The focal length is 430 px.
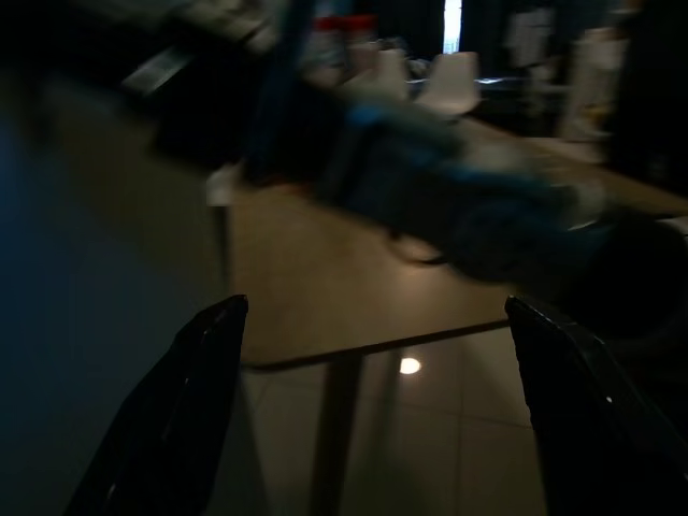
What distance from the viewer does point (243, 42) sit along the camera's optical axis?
132mm

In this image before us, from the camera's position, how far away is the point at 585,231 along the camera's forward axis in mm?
166

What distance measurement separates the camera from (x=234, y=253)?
0.491m

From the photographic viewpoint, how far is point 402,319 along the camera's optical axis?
37.7 centimetres

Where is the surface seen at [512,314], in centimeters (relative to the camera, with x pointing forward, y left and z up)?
(10.5, -4.1, -1.3)

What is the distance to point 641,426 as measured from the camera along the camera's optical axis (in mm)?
64

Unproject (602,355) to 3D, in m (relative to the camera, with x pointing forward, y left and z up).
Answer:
(0.078, -0.047, -0.017)

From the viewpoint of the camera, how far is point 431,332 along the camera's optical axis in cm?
36.3

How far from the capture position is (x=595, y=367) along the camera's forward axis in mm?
75

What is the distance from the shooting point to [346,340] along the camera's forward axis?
35.4 cm

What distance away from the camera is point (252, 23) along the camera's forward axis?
135mm
